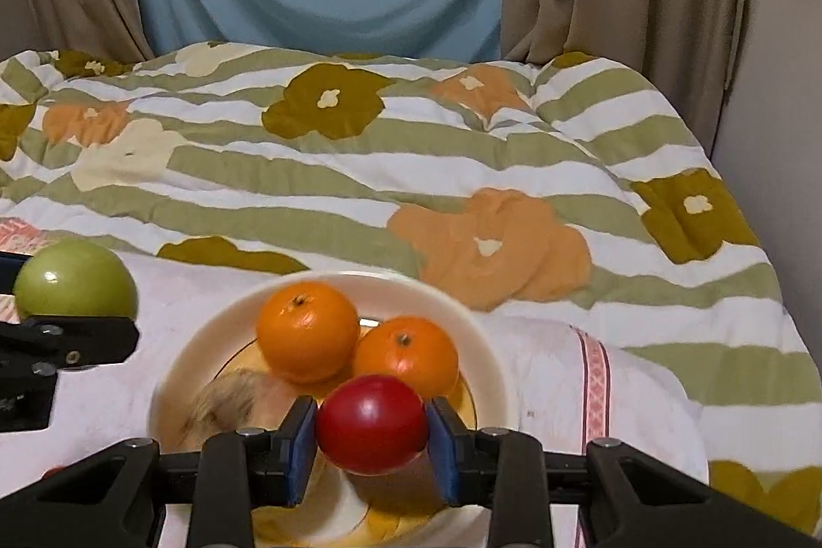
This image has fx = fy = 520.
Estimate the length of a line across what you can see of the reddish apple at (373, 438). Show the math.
Actual span ≈ 2.7 cm
Edge pixels: (360, 377), (381, 473)
Apparent span = √((381 - 360)² + (473 - 377)²) = 98 px
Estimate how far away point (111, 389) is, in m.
0.313
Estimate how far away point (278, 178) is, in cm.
80.6
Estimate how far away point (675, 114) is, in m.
0.831
